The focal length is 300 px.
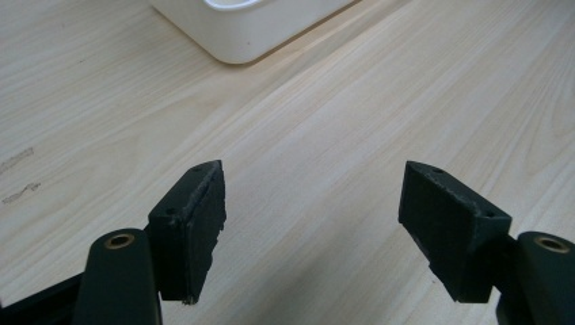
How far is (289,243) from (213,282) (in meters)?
0.041

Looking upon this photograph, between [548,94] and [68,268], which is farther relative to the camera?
[548,94]

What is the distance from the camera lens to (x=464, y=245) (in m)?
0.072

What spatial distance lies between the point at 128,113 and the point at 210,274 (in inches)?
4.76

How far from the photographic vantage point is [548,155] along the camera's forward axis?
0.178 m

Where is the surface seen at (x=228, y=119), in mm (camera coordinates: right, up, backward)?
(-38, 28, -190)

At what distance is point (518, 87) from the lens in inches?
8.12

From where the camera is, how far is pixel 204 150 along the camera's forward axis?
0.584 feet

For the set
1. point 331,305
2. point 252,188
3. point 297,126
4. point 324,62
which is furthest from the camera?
point 324,62

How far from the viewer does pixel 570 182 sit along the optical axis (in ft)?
0.553

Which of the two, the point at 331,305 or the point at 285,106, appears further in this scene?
the point at 285,106

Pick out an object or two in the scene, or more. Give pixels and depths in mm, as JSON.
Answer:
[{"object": "white tray", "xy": [238, 41], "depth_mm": 189}]

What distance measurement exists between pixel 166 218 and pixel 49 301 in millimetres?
27

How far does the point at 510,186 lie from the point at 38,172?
0.273m

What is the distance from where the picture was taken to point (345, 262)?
0.146 metres

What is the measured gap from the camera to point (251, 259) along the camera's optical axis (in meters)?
0.146

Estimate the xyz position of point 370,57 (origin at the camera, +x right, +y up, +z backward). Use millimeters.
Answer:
(63, 79, -221)

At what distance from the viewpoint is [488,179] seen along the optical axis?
0.169m
